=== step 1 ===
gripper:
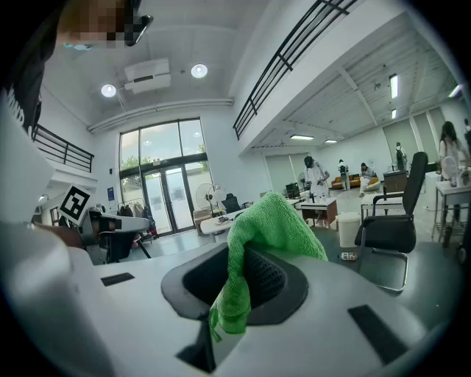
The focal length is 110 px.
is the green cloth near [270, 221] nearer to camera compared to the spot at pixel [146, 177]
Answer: Yes.
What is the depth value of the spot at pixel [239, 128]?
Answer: 3.95 meters.
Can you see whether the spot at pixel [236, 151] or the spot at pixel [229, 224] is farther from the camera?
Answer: The spot at pixel [236, 151].
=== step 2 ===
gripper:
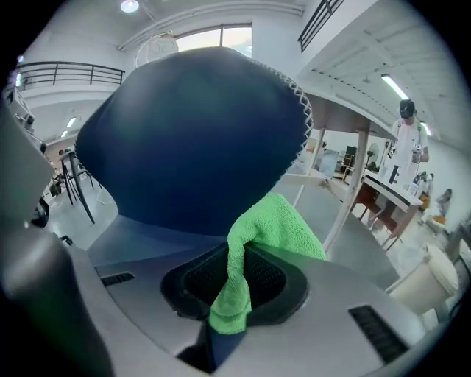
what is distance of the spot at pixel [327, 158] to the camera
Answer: 2.26 meters.
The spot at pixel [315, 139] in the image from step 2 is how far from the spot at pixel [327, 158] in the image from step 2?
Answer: 0.68 meters.
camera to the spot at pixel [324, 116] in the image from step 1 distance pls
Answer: 2.50 meters.
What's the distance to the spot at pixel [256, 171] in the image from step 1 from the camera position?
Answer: 4.40 meters.
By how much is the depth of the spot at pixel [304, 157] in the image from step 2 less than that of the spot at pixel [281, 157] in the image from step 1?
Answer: 2.65 meters.
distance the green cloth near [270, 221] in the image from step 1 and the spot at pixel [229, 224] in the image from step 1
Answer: 0.95 meters.
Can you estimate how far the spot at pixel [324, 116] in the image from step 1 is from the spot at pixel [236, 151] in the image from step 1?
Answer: 3.30 meters.
